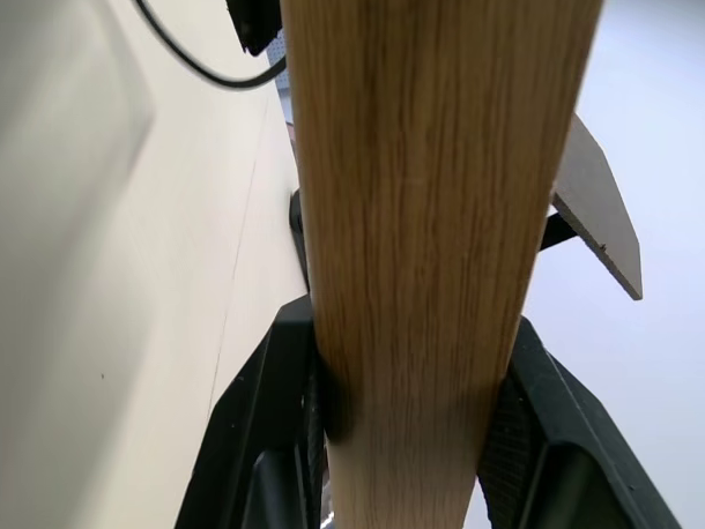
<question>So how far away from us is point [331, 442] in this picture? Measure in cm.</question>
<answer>Point [331, 442] sits about 8.1 centimeters away.</answer>
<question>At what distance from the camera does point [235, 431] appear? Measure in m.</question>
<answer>About 0.060 meters from the camera.</answer>
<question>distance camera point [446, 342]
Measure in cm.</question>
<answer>6.5 centimeters or so.</answer>
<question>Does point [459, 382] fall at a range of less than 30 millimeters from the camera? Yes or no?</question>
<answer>no</answer>
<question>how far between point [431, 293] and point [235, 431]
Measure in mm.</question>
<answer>Just about 32 millimeters.</answer>
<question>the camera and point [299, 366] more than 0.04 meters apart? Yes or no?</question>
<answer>yes</answer>
